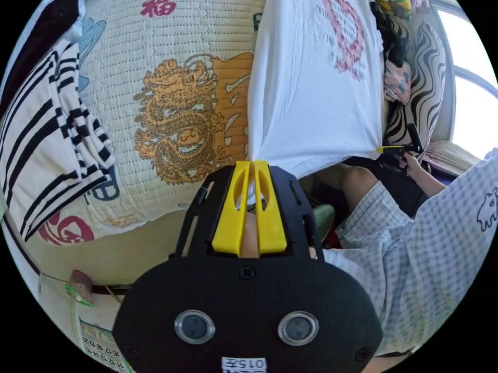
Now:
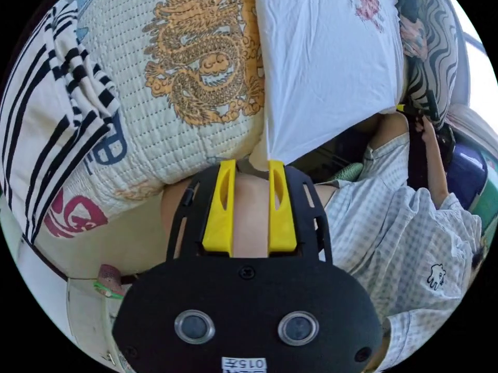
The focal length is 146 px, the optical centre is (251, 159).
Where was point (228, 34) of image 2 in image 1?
[201, 112]
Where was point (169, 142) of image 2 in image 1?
[150, 193]
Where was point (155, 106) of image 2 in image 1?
[142, 166]
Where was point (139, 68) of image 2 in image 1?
[131, 133]
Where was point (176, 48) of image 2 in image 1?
[160, 119]
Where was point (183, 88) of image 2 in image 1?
[164, 155]
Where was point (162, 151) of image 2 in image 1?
[145, 197]
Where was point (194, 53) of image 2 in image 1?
[173, 127]
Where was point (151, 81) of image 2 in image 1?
[139, 146]
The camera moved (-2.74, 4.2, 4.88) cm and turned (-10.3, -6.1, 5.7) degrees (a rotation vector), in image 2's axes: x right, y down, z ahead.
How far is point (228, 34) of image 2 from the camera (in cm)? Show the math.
Match in image 1: (201, 112)
Lens distortion: too large to triangulate
Estimated depth ~ 11.4 cm
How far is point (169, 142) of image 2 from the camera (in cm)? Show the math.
Match in image 1: (150, 193)
Lens distortion: too large to triangulate
Estimated depth ~ 13.3 cm
